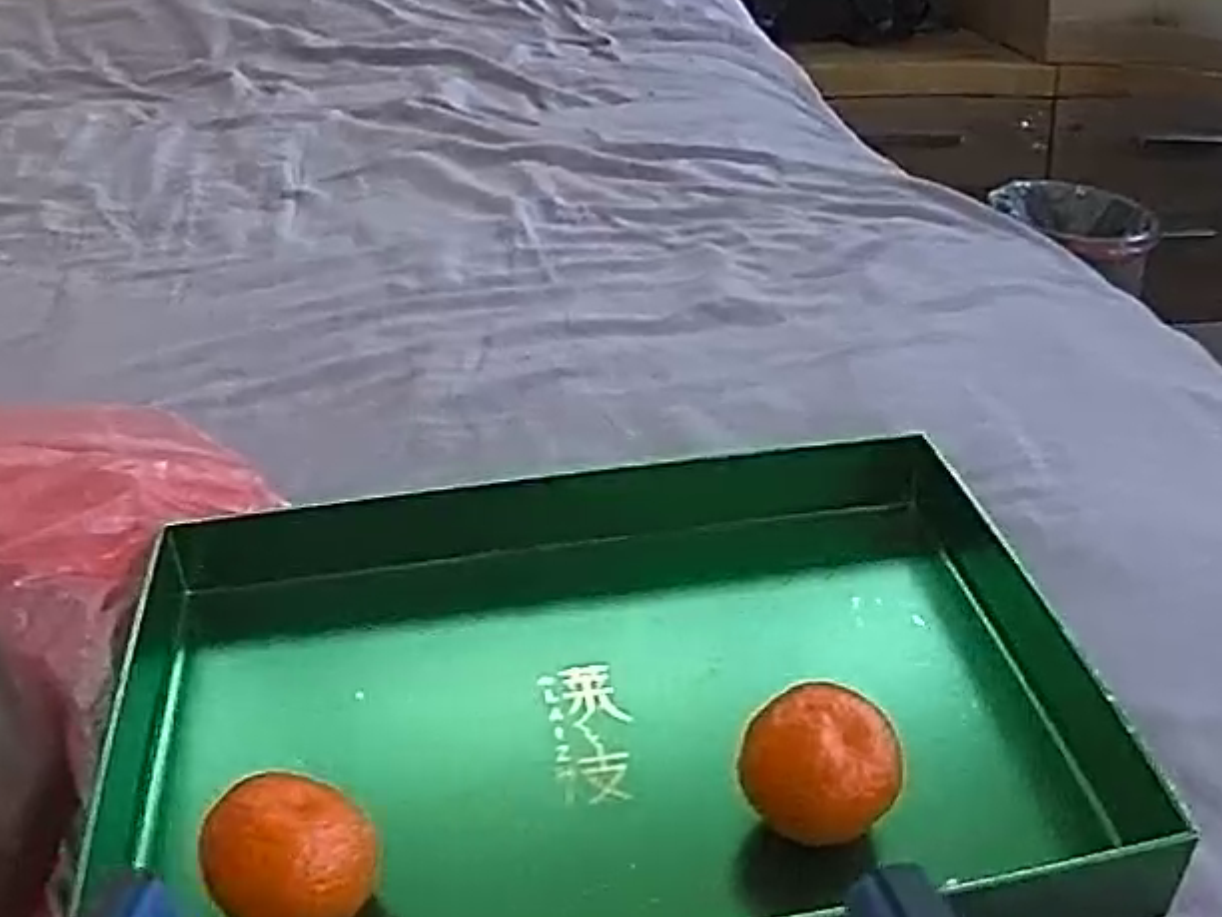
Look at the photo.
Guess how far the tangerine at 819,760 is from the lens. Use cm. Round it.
32 cm
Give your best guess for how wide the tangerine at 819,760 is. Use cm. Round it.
4 cm
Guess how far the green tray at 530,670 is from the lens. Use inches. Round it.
16 in
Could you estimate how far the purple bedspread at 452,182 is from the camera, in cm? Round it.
82 cm
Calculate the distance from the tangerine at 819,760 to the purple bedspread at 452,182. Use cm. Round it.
61 cm
